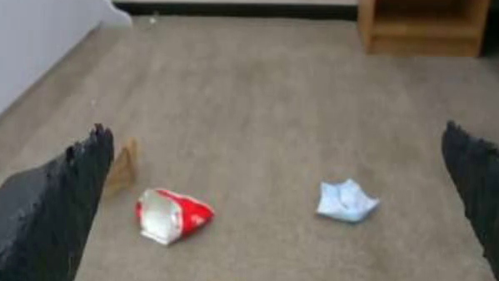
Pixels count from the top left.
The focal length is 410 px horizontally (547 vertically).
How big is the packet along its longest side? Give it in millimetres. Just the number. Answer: 144
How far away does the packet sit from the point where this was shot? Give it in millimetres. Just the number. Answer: 822
